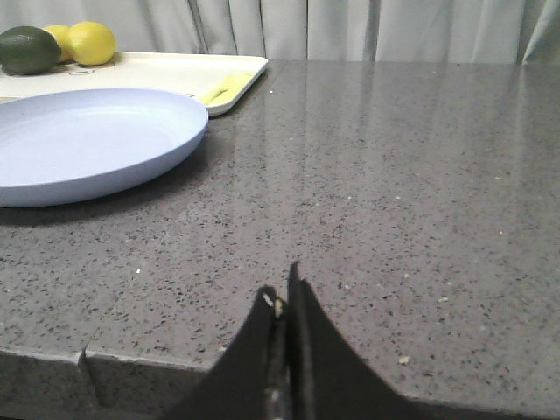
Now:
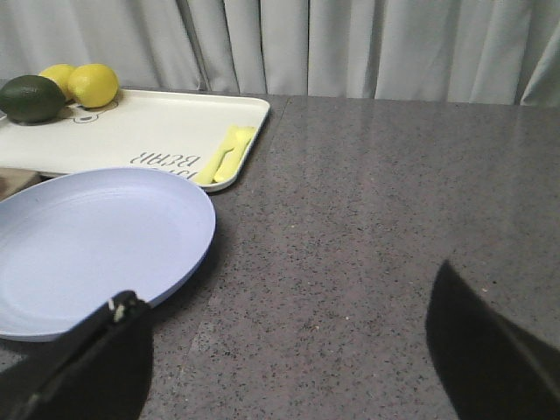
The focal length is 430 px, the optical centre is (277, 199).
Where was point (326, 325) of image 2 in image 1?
[327, 202]
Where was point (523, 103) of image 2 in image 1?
[526, 62]
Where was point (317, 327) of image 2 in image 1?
[316, 204]
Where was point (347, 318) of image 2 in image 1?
[349, 198]
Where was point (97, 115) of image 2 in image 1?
[93, 70]
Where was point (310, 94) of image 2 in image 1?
[309, 57]
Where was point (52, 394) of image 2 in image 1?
on the gripper
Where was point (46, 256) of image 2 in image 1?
[27, 155]
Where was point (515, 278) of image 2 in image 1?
[530, 170]
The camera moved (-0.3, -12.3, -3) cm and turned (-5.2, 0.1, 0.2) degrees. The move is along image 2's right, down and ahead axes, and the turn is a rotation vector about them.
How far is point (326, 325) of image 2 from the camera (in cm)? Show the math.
Match in image 1: (327, 202)
Lens distortion: small
Without the rotation = (327, 202) rotated by (5.2, -0.1, -0.2) degrees = (326, 163)
Disparity in y = 163 − 325 = -162 px
Pixels from centre = 163 − 199 = -36 px
Depth = (focal length × move down − pixels from centre × move ahead) / disparity = (430 × (-12.3) − (-36) × (-3)) / (-162) = (-5289 − 108) / (-162) = -5397 / (-162) = 33.3 cm
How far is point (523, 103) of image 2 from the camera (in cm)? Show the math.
Match in image 1: (526, 62)
Lens distortion: small
Without the rotation = (526, 62) rotated by (5.2, -0.1, -0.2) degrees = (533, 17)
Disparity in y = 17 − 103 = -86 px
Pixels from centre = 17 − 199 = -182 px
Depth = (focal length × move down − pixels from centre × move ahead) / disparity = (430 × (-12.3) − (-182) × (-3)) / (-86) = (-5289 − 546) / (-86) = -5835 / (-86) = 67.8 cm
